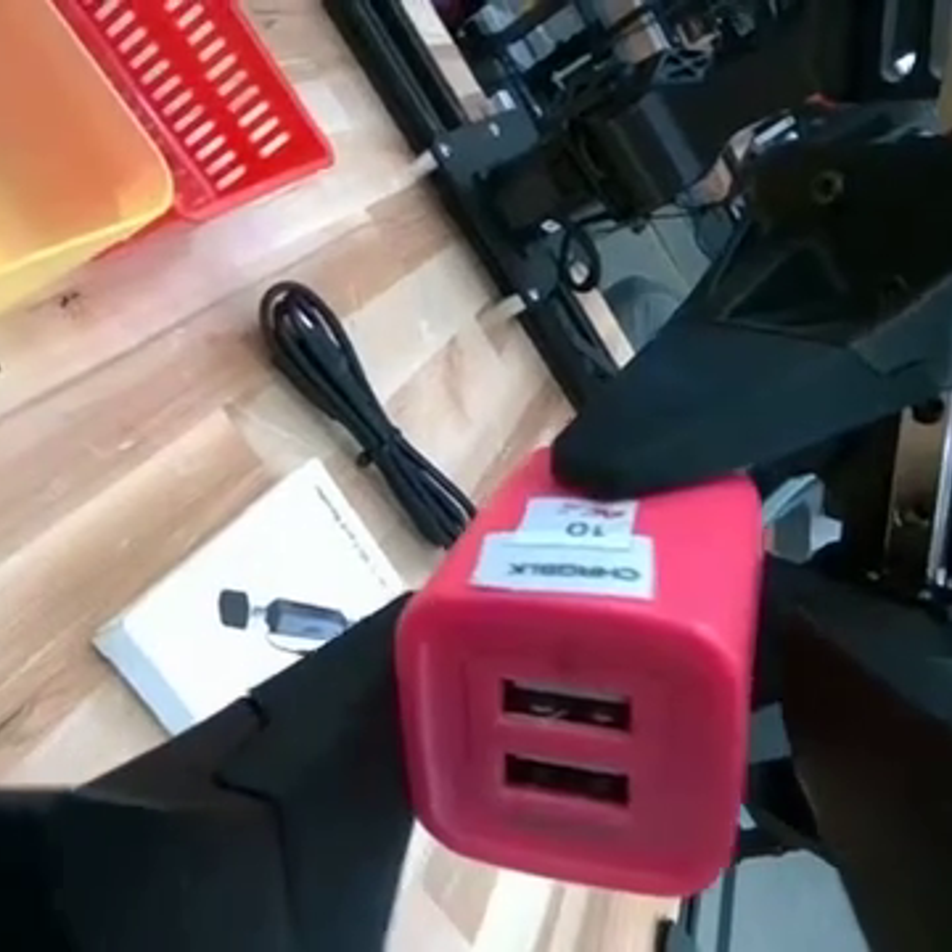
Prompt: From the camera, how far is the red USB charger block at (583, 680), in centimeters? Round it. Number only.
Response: 8

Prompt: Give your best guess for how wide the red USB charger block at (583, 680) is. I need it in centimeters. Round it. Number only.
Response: 3

